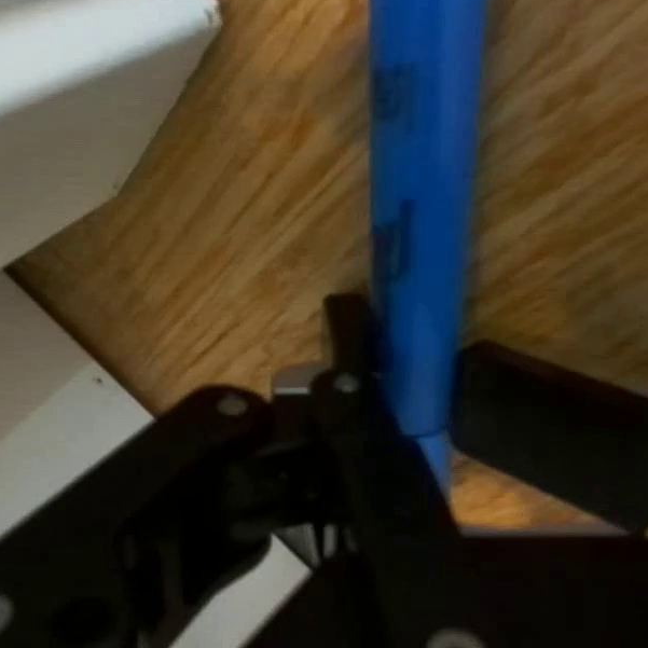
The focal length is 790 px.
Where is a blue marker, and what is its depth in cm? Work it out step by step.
Location: (425, 140)
Edge pixels: (370, 192), (473, 200)
Size in pixels = sqrt((473 - 370)^2 + (200 - 192)^2) = 103 px
Actual size ≈ 1.8 cm
Depth = focal length * actual size / size in pixels = 790 * 1.8 / 103 = 13.8 cm
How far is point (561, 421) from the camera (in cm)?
12.3
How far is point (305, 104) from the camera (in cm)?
15.2
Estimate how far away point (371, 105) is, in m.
0.136
